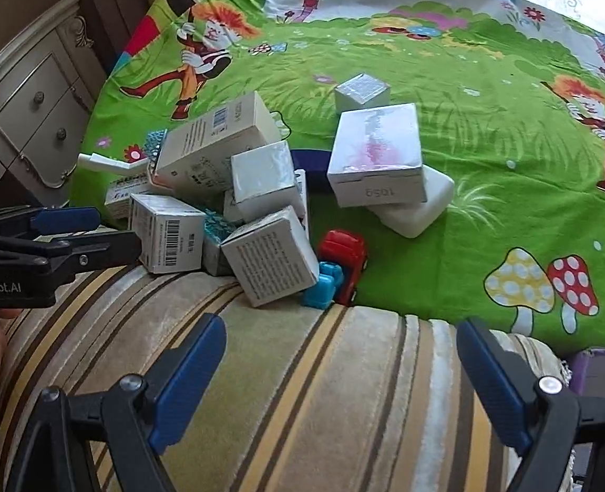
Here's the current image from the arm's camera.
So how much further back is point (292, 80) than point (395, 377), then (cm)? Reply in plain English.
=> Point (292, 80) is farther from the camera than point (395, 377) by 22.8 cm.
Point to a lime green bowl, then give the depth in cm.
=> I don't see a lime green bowl.
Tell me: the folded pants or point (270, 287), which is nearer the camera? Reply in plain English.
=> No folded pants in view, so I can't say.
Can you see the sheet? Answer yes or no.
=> Yes
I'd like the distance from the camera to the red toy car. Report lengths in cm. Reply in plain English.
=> The camera is separated from the red toy car by 21.7 cm.
